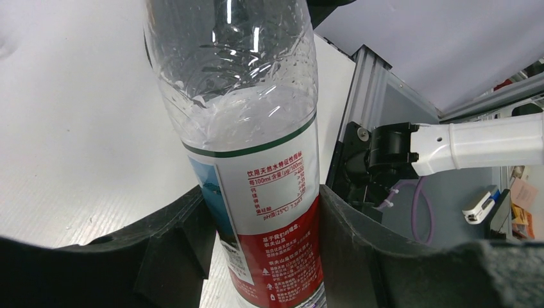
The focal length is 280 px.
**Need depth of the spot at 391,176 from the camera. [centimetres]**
42.9 centimetres

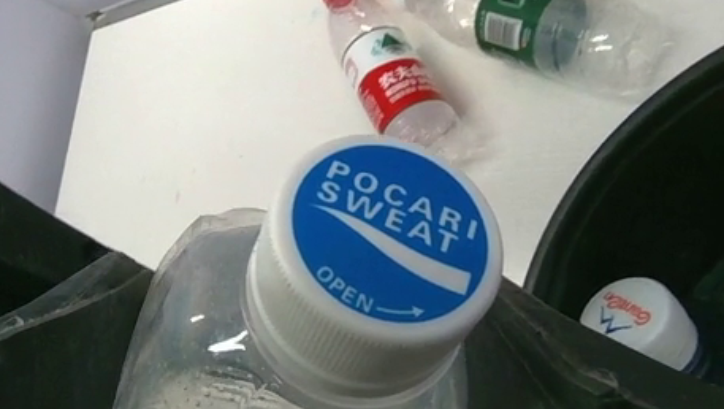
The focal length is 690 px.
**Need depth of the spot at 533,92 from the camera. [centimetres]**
54.8 centimetres

